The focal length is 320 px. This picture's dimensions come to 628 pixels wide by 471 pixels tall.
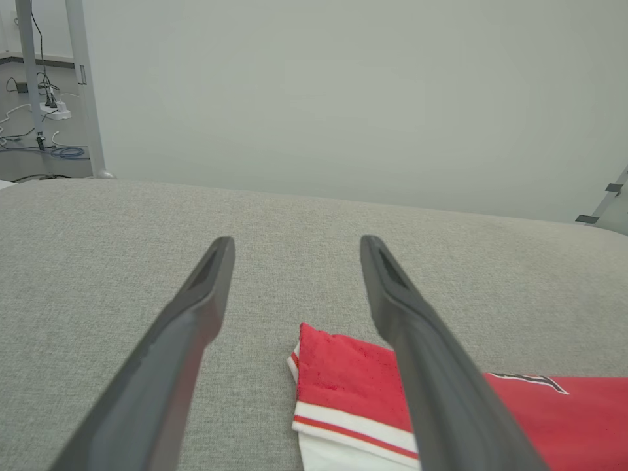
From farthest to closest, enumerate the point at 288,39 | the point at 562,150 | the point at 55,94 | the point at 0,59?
the point at 0,59, the point at 55,94, the point at 562,150, the point at 288,39

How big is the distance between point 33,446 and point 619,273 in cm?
64.3

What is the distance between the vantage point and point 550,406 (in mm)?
253

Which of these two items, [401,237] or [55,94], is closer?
[401,237]

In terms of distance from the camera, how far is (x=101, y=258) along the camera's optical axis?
10.93 inches

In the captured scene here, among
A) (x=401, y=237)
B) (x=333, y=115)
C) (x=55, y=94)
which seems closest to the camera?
(x=401, y=237)

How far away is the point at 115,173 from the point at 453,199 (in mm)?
773

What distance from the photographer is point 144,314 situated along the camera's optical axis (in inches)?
9.38

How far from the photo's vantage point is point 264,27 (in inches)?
20.90

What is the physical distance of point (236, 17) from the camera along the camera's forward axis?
51.8 cm

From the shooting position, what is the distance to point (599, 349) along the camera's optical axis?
1.022 feet

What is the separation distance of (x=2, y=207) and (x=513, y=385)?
538 millimetres

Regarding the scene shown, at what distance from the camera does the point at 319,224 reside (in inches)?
15.62

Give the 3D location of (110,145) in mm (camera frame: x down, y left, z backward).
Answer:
(-188, 424, -618)

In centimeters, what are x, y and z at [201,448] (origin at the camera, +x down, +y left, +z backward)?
(12.3, 6.5, -17.9)

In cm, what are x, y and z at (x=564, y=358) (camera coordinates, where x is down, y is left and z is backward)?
(10.8, -21.8, -29.3)

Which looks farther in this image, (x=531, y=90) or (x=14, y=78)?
(x=14, y=78)

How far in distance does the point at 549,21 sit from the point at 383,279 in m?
0.748

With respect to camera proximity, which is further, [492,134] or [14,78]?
[14,78]

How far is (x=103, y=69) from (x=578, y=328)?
786 millimetres

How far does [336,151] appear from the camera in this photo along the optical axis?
67.9 centimetres

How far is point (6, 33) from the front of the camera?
6.493ft

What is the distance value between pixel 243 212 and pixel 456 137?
520mm
